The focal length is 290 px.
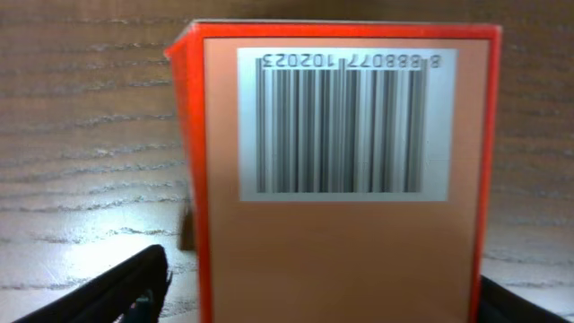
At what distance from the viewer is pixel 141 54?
0.09 metres

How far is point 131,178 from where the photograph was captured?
0.10m

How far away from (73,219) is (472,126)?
4.81 inches

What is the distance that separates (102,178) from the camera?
99 mm

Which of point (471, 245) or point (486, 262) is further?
point (486, 262)

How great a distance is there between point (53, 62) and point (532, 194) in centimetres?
16.9

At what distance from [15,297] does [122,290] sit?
7.0 centimetres

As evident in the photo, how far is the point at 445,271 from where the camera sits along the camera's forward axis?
61 millimetres

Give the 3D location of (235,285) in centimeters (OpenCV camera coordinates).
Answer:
(-1.0, 2.6, 6.1)

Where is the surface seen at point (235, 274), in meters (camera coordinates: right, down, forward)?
(-0.010, 0.024, 0.060)

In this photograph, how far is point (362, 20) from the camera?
92mm

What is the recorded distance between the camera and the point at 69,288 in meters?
0.10

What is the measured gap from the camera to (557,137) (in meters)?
0.10

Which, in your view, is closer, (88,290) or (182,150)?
(88,290)

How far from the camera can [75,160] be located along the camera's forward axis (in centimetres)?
9.7

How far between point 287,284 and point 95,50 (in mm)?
91

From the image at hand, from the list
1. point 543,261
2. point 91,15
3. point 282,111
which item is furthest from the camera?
point 543,261

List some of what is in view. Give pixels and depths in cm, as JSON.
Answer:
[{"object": "red barcoded carton", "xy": [341, 223], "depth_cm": 5.9}, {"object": "counter", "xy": [81, 179], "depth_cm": 9.9}]
